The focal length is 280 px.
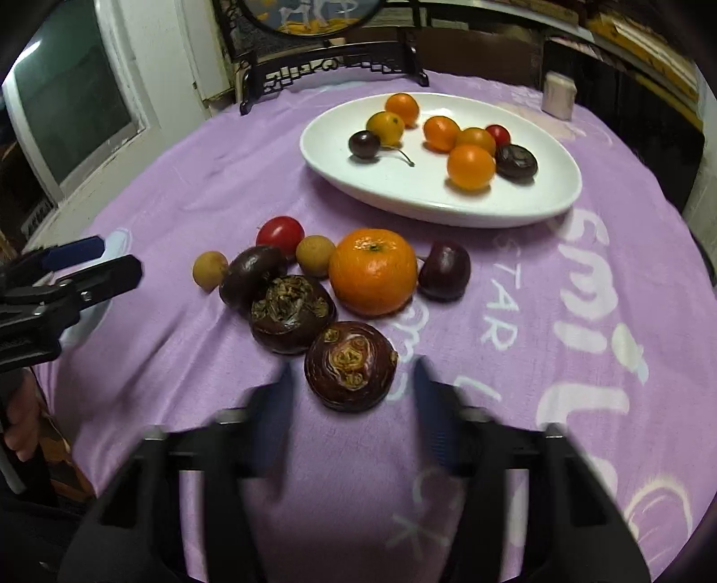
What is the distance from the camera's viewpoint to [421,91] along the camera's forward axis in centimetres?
40.7

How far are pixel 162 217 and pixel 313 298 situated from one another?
8.75 inches

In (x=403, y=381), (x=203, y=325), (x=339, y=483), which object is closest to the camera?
(x=339, y=483)

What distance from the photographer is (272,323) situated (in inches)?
4.90

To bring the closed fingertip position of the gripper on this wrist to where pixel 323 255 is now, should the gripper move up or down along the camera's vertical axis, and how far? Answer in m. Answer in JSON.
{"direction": "up", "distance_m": 0.057}

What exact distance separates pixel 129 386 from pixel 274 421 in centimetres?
12.2

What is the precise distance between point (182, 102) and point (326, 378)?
1550mm

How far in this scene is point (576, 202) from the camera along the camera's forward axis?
0.179 meters

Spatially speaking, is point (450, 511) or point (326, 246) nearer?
point (450, 511)

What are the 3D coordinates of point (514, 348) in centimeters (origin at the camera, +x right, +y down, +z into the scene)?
(8.2, 2.9, 12.3)

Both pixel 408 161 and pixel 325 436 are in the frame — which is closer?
pixel 325 436

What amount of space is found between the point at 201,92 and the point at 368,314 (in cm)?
159.2

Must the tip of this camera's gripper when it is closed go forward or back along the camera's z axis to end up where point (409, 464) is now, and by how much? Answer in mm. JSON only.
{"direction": "back", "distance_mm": 30}

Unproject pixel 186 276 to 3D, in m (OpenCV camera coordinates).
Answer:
(-0.124, -0.012, 0.176)

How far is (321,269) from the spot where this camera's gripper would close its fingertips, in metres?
0.058

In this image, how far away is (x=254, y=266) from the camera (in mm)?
131

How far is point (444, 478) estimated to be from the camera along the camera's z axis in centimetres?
9.2

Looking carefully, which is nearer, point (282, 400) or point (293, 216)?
point (282, 400)

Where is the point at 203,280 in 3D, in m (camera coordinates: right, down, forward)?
(-0.097, -0.008, 0.157)

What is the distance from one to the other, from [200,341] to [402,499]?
135mm

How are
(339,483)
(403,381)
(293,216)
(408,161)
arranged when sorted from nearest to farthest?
(339,483) → (403,381) → (293,216) → (408,161)

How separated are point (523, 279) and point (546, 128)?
12.80 inches

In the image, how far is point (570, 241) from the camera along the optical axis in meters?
0.158

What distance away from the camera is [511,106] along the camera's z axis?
0.340 m

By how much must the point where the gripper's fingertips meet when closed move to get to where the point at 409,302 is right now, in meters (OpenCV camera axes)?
(0.028, -0.031, 0.018)

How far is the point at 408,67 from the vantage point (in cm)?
45.2

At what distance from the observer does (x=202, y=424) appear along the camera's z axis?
0.114 meters
